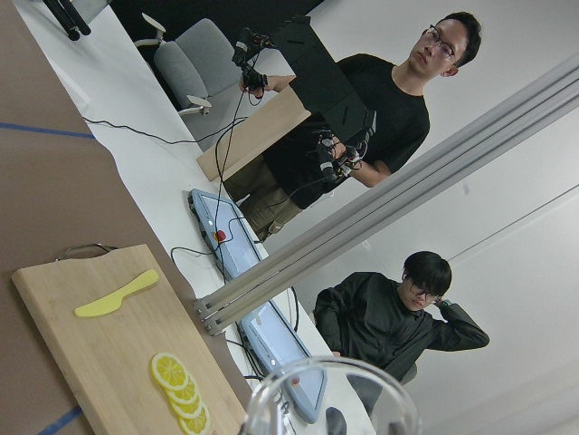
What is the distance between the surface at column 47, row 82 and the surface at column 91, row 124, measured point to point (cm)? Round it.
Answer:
about 24 centimetres
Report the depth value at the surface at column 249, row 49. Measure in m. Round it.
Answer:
about 1.37 metres
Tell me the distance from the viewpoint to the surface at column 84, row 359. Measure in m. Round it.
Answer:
about 0.48 metres
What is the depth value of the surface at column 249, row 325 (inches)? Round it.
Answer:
about 40 inches
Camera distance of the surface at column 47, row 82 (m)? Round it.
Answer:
about 0.76 metres
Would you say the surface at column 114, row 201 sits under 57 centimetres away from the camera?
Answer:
no
